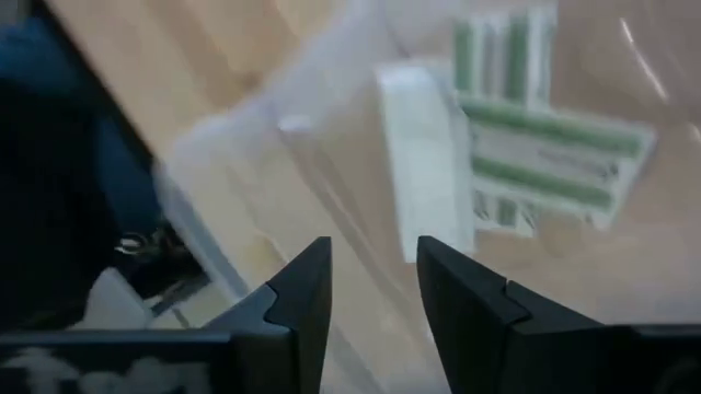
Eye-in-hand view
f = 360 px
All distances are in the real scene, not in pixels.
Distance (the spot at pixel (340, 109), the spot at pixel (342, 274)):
0.096 meters.
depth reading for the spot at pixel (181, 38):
0.206 meters.
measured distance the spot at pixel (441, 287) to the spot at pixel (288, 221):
0.143 meters.
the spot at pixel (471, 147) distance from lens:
0.150 meters.
